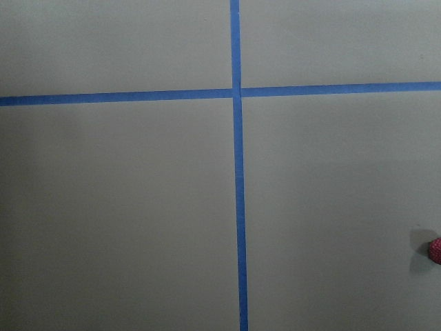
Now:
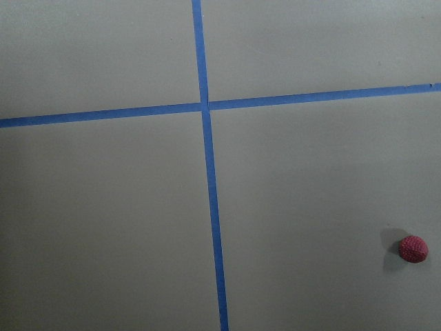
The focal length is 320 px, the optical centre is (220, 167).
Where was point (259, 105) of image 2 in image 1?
[293, 95]
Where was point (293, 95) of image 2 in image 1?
[329, 85]
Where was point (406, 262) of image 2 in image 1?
[434, 264]
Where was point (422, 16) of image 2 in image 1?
out of view
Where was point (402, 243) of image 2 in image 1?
[432, 244]
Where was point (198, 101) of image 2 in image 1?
[230, 86]
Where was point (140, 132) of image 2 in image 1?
[168, 116]
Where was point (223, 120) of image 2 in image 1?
[255, 108]
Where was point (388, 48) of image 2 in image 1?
[432, 41]
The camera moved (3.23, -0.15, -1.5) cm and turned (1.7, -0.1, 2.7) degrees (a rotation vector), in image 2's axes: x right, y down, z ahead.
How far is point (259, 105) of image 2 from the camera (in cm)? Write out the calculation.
Same point in image 1: (293, 95)
Lens distortion: small
Without the rotation = (293, 95) rotated by (-1.7, 0.1, -2.7) degrees = (290, 102)
Shift in x = 290 - 259 = 31 px
Pixels from centre = 290 - 220 = 70 px
Depth = (focal length × move right - pixels from centre × move ahead) / shift = (320 × 3.23 - 70 × (-1.5)) / 31 = (1033.6 - (-105)) / 31 = 1138.6 / 31 = 36.7 cm
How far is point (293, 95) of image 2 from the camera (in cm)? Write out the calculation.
Same point in image 1: (329, 85)
Lens distortion: small
Without the rotation = (329, 85) rotated by (-1.7, 0.1, -2.7) degrees = (325, 90)
Shift in x = 325 - 293 = 32 px
Pixels from centre = 325 - 220 = 105 px
Depth = (focal length × move right - pixels from centre × move ahead) / shift = (320 × 3.23 - 105 × (-1.5)) / 32 = (1033.6 - (-157.5)) / 32 = 1191.1 / 32 = 37.2 cm
